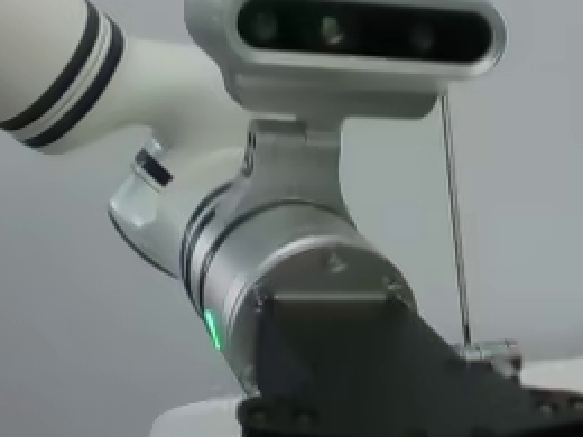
depth at point (137, 366): 34.3 inches.
point (173, 359) depth value: 34.2 inches.
camera range to point (84, 162): 33.4 inches.
camera range to point (10, 290): 34.2 inches.
